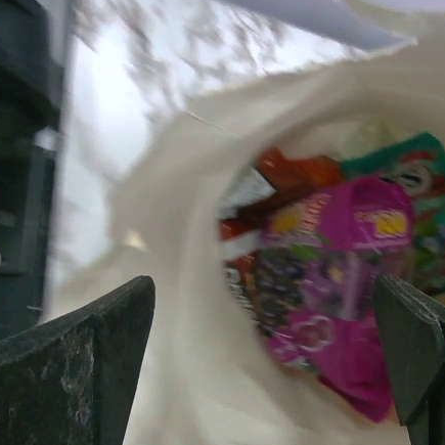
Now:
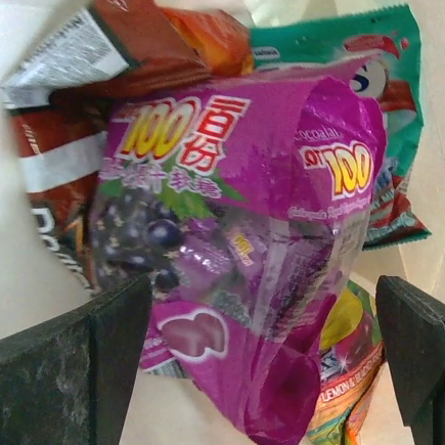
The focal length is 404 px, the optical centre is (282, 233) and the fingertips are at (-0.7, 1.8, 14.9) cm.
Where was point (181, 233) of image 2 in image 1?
[301, 269]
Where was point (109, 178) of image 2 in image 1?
[265, 247]
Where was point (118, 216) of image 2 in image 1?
[269, 264]
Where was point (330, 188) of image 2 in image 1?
[373, 229]
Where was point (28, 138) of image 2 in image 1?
[226, 231]
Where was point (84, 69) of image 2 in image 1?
[254, 195]
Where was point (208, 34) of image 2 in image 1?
[313, 168]
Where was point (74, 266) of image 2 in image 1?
[244, 304]
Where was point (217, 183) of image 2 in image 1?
[318, 237]
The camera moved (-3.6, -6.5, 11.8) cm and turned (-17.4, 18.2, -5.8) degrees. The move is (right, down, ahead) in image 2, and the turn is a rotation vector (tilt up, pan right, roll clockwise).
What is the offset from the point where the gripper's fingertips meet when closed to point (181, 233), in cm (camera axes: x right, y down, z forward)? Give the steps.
Match in image 1: (301, 269)
Lens distortion: small
Corrected for the turn = (301, 269) rotated by (17.4, -18.2, 5.8) degrees = (171, 138)
Parallax in y = 138 - 233 = -95 px
Pixels from centre = 138 - 233 = -95 px
Depth = (focal length × move down - pixels from centre × move ahead) / parallax = (404 × (-6.5) - (-95) × 11.8) / (-95) = (-2626 - (-1121)) / (-95) = -1505 / (-95) = 15.8 cm
Right of the camera = (x - centre x) × depth / focal length = (181 - 282) × 15.8 / 404 = -4.0 cm
Down from the camera = (y - centre y) × depth / focal length = (233 - 233) × 15.8 / 404 = 0.0 cm
From the fingertips = (right, down, depth) - fingertips = (-4.0, 0.0, 15.8) - (-0.7, 1.8, 14.9) = (-3.3, -1.8, 0.9) cm
Would the fingertips close on that exact spot? no
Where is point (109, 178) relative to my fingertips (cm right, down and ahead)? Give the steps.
Match in image 1: (265, 247)
Lens distortion: small
Corrected for the turn = (265, 247) rotated by (17.4, -18.2, 5.8) degrees = (131, 108)
Parallax in y = 108 - 178 = -70 px
Pixels from centre = 108 - 233 = -125 px
Depth = (focal length × move down - pixels from centre × move ahead) / parallax = (404 × (-6.5) - (-125) × 11.8) / (-70) = (-2626 - (-1475)) / (-70) = -1151 / (-70) = 16.4 cm
Right of the camera = (x - centre x) × depth / focal length = (109 - 282) × 16.4 / 404 = -7.0 cm
Down from the camera = (y - centre y) × depth / focal length = (178 - 233) × 16.4 / 404 = -2.2 cm
From the fingertips = (right, down, depth) - fingertips = (-7.0, -2.2, 16.4) - (-0.7, 1.8, 14.9) = (-6.3, -4.0, 1.5) cm
Would the fingertips close on that exact spot? no
